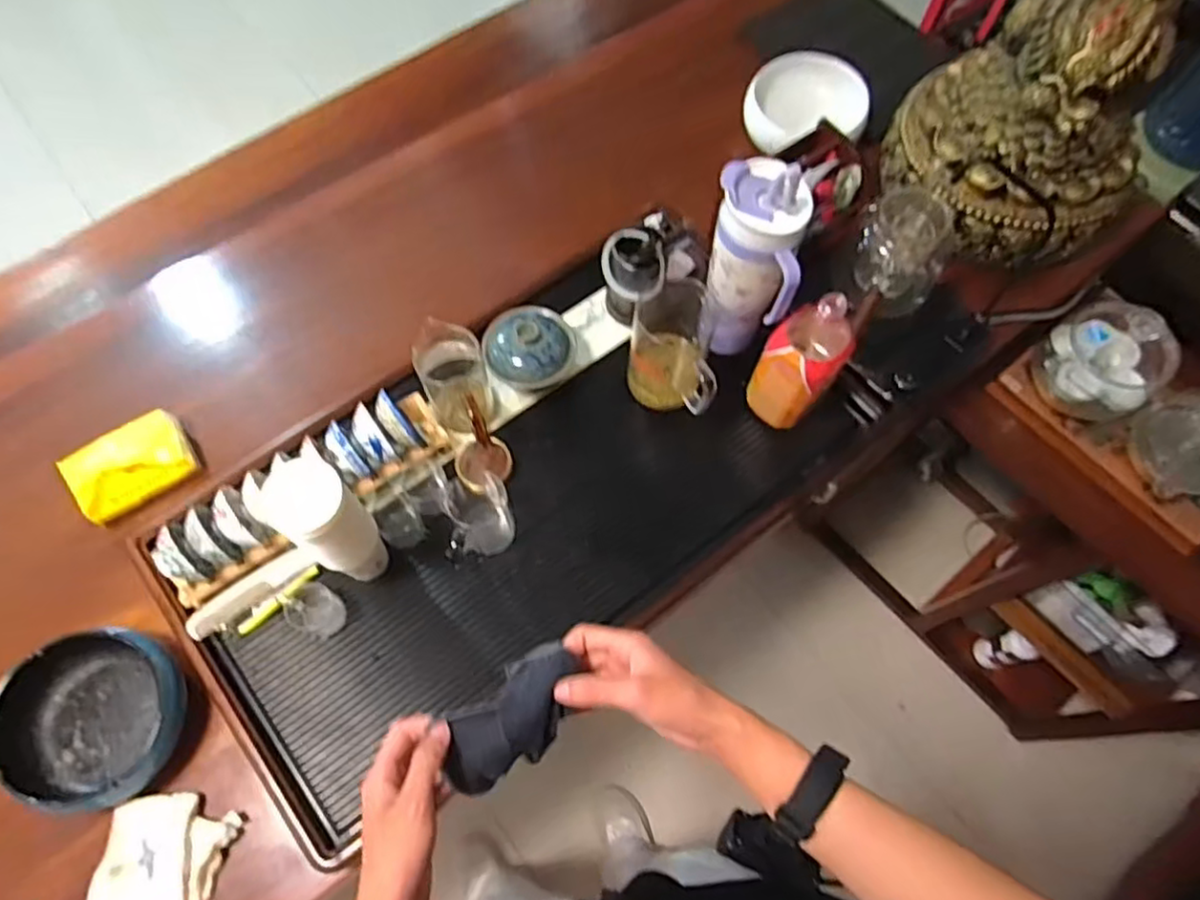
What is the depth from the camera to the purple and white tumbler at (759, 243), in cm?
80.9
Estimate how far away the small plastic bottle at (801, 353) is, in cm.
82.9
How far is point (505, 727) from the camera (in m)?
0.482
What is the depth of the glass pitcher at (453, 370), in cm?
85.4
